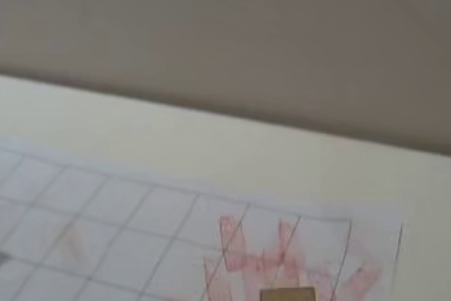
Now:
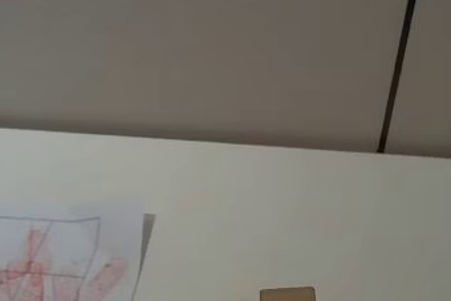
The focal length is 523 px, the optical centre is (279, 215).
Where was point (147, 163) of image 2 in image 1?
[390, 171]
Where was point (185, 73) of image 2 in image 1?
[440, 85]
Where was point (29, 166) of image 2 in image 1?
[274, 159]
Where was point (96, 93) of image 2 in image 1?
[341, 96]
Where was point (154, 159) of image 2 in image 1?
[396, 168]
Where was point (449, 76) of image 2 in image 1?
out of view
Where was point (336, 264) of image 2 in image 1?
out of view
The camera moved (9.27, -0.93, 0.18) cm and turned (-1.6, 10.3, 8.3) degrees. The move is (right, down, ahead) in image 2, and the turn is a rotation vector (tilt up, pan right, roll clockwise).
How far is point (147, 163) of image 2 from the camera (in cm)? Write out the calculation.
Match in image 1: (390, 171)
Lens distortion: small
Corrected for the turn = (390, 171) rotated by (1.6, -10.3, -8.3) degrees = (286, 149)
Shift in x = 286 - 147 = 139 px
Pixels from centre = 286 - 279 = 7 px
Depth = (focal length · move right - pixels from centre · move ahead) / shift = (523 · 9.27 - 7 · 0.18) / 139 = (4848.21 - 1.26) / 139 = 4846.95 / 139 = 34.9 cm
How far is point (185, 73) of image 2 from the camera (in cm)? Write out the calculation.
Match in image 1: (440, 85)
Lens distortion: small
Corrected for the turn = (440, 85) rotated by (1.6, -10.3, -8.3) degrees = (322, 59)
Shift in x = 322 - 185 = 137 px
Pixels from centre = 322 - 279 = 43 px
Depth = (focal length · move right - pixels from centre · move ahead) / shift = (523 · 9.27 - 43 · 0.18) / 137 = (4848.21 - 7.74) / 137 = 4840.47 / 137 = 35.3 cm
